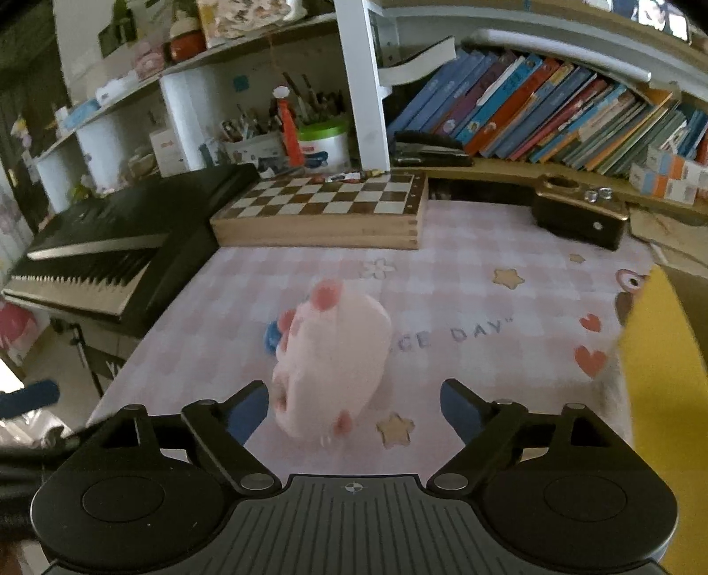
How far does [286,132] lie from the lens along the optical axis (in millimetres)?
465

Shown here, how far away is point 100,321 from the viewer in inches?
14.87

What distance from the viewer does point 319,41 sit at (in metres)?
0.548

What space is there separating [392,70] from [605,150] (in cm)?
37.7

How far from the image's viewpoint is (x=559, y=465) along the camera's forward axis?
0.053m

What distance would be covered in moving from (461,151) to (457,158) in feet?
0.058

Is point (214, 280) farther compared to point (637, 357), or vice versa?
point (214, 280)

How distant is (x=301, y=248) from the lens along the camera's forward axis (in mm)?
410

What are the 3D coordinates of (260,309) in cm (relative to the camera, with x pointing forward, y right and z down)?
(33.4, -9.8, 0.4)

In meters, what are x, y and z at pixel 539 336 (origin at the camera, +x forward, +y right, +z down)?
(0.257, 0.161, 0.027)

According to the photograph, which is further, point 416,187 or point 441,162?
point 441,162

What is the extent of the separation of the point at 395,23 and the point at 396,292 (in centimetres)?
59.0

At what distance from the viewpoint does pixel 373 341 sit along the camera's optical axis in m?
0.212

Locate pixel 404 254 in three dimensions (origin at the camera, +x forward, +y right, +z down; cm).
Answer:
(37.0, 5.5, -5.8)

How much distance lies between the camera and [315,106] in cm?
59.2

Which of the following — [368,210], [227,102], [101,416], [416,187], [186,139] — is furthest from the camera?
[227,102]

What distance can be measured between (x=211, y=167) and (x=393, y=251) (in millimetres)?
426

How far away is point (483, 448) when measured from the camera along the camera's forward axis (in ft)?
0.218

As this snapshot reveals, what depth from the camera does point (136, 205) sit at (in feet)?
1.819

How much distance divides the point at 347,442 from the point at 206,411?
149 millimetres

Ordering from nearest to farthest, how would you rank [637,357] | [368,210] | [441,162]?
[637,357], [368,210], [441,162]

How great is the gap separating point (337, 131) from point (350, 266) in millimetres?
301

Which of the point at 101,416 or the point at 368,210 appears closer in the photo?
the point at 101,416
